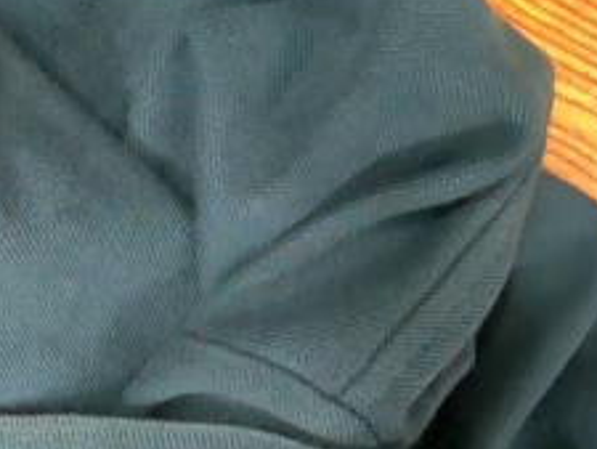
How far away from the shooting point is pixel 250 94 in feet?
0.626

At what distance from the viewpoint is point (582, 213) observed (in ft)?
0.733

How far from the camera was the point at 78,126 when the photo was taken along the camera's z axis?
18.6 cm

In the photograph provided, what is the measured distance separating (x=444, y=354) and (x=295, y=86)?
0.226 ft

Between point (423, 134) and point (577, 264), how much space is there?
5.7 cm

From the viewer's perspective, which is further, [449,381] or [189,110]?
[449,381]

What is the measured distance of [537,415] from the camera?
0.778ft

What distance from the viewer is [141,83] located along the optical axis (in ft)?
0.633

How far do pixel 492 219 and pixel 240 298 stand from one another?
58 mm

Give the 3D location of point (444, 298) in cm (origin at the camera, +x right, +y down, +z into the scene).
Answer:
(3.1, 1.7, 20.0)

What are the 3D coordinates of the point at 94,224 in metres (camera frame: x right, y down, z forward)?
(-0.044, 0.000, 0.183)

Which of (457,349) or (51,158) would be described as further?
(457,349)

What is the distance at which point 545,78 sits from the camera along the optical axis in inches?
8.09

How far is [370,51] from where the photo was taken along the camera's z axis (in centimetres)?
19.2

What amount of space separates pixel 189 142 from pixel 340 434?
0.074m

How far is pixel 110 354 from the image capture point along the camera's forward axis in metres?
0.188

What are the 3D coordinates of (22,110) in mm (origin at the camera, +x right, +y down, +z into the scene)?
(-60, -25, 182)

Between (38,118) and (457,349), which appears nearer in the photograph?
(38,118)

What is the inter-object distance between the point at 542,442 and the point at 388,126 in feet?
0.329

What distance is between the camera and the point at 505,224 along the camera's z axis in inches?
7.99
